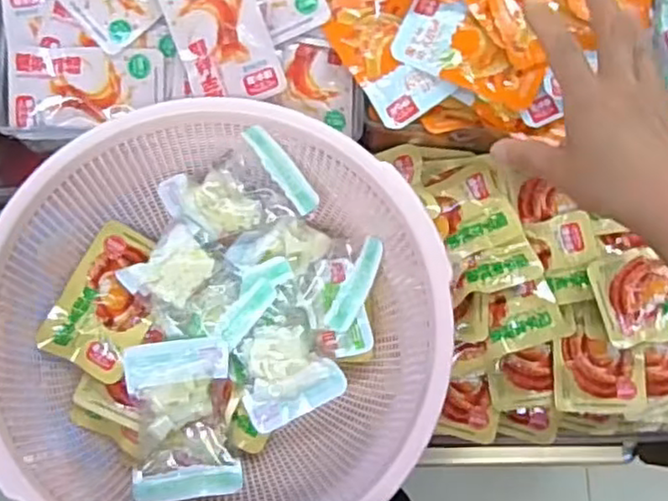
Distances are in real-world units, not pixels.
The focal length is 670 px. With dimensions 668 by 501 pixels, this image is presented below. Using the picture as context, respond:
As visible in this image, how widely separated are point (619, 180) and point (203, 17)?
0.335 m

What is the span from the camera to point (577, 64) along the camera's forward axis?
16.93 inches

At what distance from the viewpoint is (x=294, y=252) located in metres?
0.519

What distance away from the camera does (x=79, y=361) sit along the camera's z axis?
1.608 feet

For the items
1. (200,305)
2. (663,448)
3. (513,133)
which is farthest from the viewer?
(663,448)

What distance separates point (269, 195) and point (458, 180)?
0.548 feet

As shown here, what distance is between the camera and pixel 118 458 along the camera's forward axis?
486 millimetres

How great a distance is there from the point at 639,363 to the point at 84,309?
453mm

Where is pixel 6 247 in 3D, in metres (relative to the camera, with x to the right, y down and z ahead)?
(-0.224, -0.001, 0.438)

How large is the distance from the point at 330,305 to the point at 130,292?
0.157 m

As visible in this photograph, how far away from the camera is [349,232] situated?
531 millimetres

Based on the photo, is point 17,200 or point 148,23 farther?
point 148,23

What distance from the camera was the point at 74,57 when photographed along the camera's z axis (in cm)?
54.5

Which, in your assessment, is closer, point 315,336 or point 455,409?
point 315,336

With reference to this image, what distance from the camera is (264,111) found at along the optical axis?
1.572ft

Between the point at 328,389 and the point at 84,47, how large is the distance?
34.2cm

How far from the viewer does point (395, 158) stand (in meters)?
0.581

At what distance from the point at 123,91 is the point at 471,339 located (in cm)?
35.5

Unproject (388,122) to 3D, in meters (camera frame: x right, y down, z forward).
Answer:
(0.041, -0.100, 0.556)

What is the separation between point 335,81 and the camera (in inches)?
22.67

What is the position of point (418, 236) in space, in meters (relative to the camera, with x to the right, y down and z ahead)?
(0.054, -0.008, 0.456)

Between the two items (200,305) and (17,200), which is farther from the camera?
(200,305)

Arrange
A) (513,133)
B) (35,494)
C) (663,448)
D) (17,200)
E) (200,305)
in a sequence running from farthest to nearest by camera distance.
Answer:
1. (663,448)
2. (513,133)
3. (200,305)
4. (17,200)
5. (35,494)
